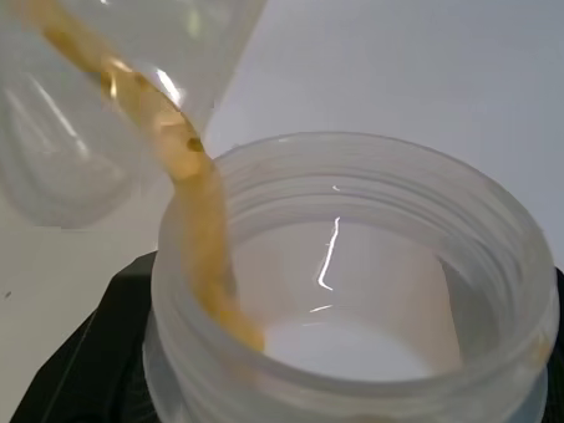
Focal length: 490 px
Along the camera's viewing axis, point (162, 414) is 6.8 cm out.
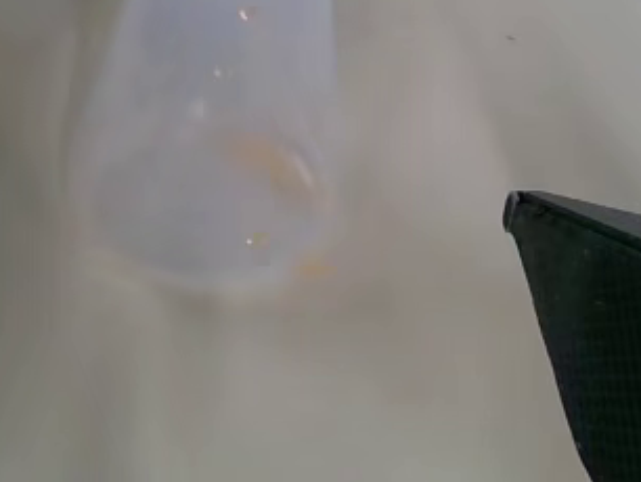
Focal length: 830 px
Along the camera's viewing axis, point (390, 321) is 23.1 cm out.
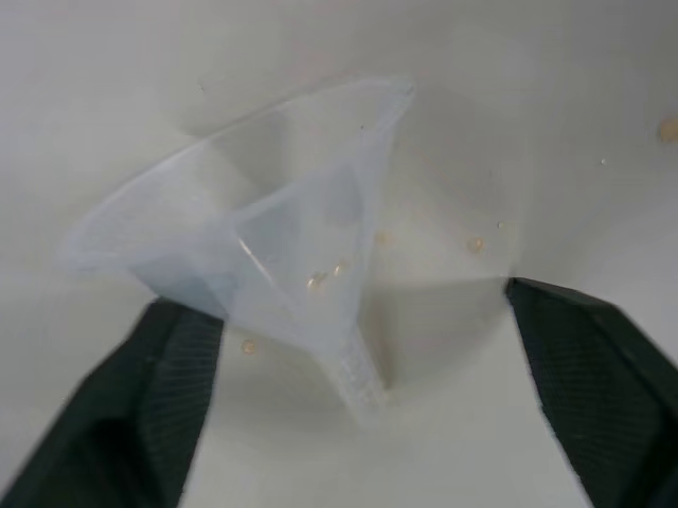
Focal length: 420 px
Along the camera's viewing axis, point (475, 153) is 9.3 cm out.
